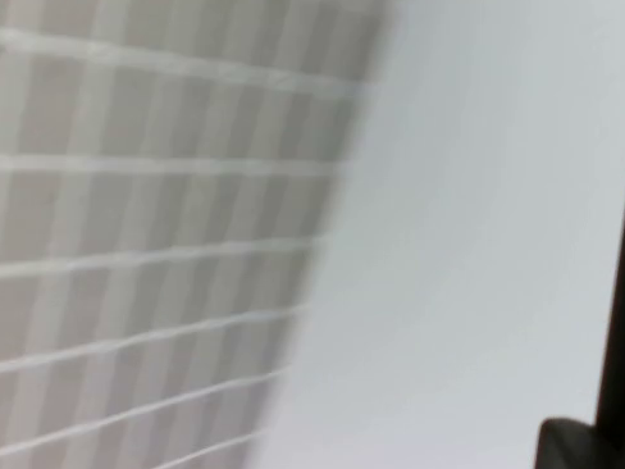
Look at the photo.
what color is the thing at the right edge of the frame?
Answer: It's black.
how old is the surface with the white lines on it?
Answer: can't tell from a photo
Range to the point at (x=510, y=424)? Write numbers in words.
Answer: Forty-two centimetres
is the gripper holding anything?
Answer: nothing visible in its grip
